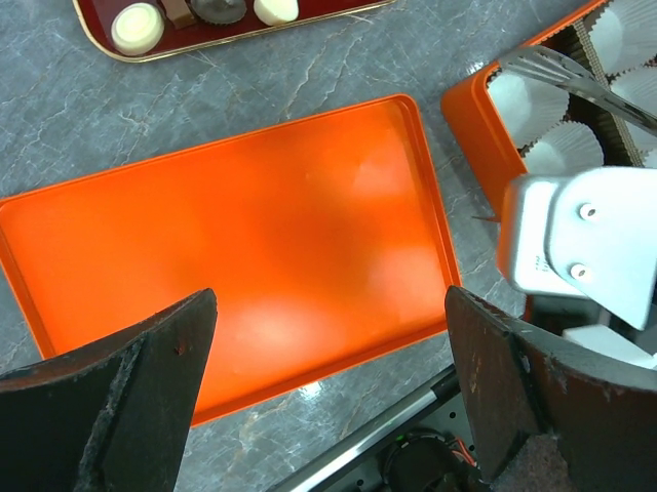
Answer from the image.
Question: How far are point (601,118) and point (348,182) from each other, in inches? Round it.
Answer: 8 in.

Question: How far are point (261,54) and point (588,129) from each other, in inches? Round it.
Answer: 11 in.

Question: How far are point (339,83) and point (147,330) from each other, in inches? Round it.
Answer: 11 in.

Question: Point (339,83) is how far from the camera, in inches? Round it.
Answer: 13 in.

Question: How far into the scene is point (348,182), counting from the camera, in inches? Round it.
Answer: 13 in.

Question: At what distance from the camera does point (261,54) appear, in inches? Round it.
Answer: 12 in.

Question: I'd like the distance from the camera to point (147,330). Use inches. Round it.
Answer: 4 in.

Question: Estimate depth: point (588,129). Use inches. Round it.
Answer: 13 in.

